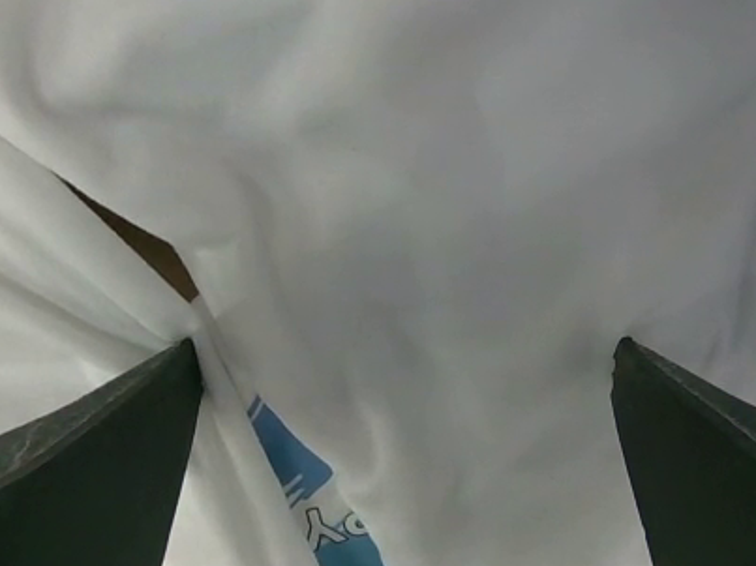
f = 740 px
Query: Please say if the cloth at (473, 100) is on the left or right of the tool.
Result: Right.
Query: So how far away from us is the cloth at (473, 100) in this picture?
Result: 13 cm.
